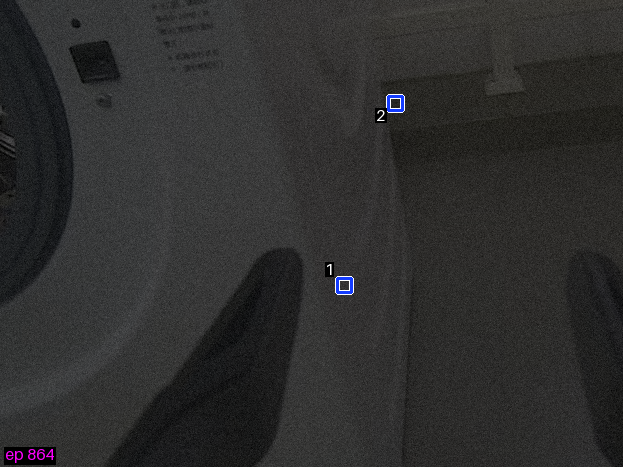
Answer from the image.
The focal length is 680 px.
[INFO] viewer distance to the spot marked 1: 0.491 m
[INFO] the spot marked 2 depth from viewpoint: 1.314 m
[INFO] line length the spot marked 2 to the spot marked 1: 0.885 m
